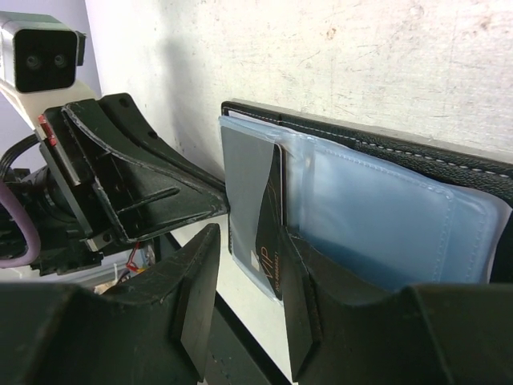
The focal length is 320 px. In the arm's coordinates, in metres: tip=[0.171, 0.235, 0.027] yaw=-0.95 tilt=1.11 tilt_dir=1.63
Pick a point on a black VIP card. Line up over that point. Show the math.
Black VIP card: pixel (271, 220)
Where the gripper would land: (271, 224)
Error right in the picture ≈ 0.000 m
Error up in the picture ≈ 0.002 m
Picture right, in the arm's axes = (cos(yaw), sin(yaw)) = (cos(-0.95), sin(-0.95)) = (0.582, -0.813)
Picture up, in the arm's axes = (-sin(yaw), cos(yaw)) = (0.813, 0.582)
Move = error right × picture right + error up × picture up = 0.000 × (0.582, -0.813) + 0.002 × (0.813, 0.582) = (0.002, 0.001) m
New position = tip + move = (0.171, 0.235) + (0.002, 0.001) = (0.173, 0.236) m
Length of the move = √(0.002² + 0.001²) = 0.002 m
Already lined up (within 0.02 m)? 0.002 < 0.02, so yes
